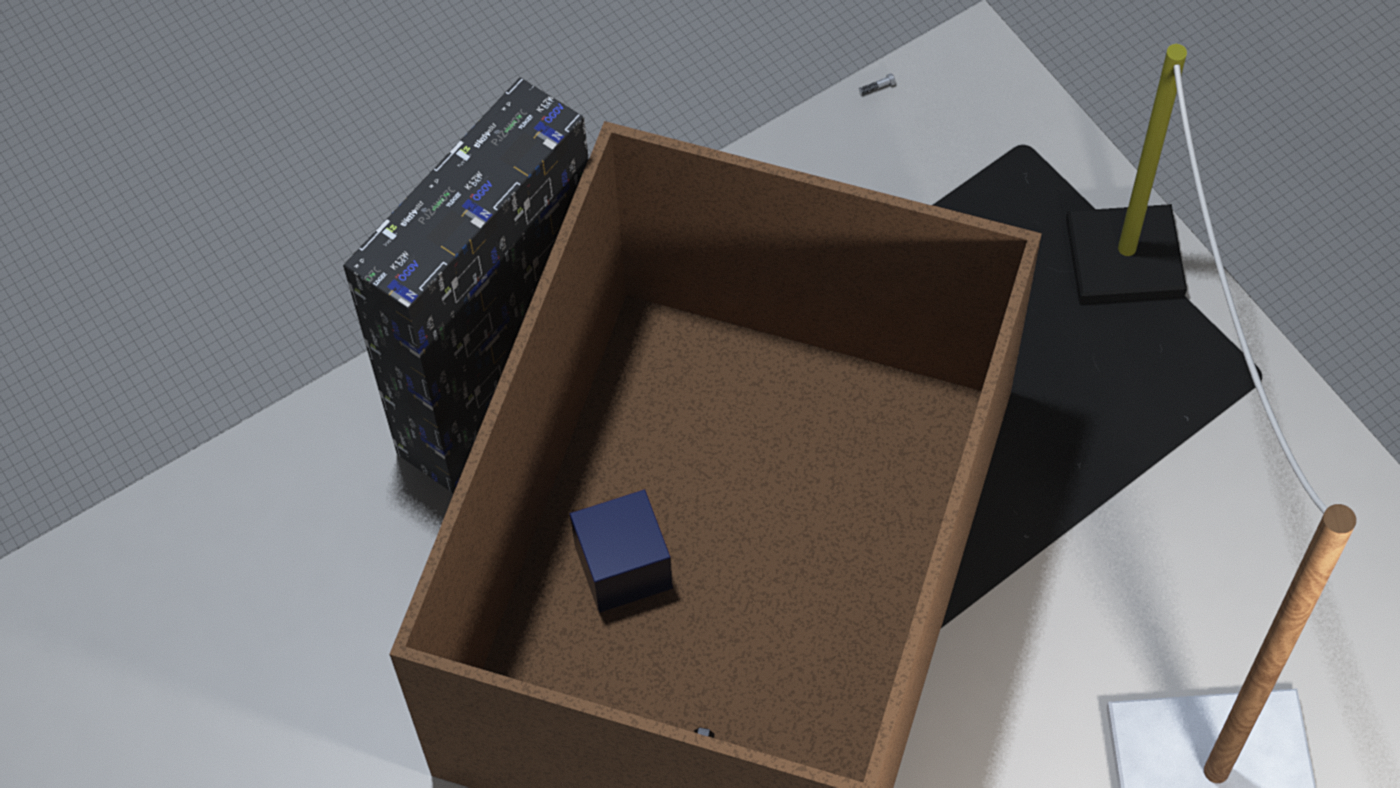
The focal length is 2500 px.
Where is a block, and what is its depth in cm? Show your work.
Pixel: (622, 550)
Edge pixels: (606, 502), (638, 599)
Size in pixels = √((638 − 606)² + (599 − 502)²) = 102 px
Physical size ≈ 7.2 cm
Depth = focal length × physical size / size in pixels = 2500 × 7.2 / 102 = 176.5 cm
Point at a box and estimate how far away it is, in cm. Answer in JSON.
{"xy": [464, 273], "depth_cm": 159.7}
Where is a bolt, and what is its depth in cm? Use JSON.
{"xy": [878, 84], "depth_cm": 194.1}
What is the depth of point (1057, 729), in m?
1.70
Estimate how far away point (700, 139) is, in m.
2.87
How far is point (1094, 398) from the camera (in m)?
1.82
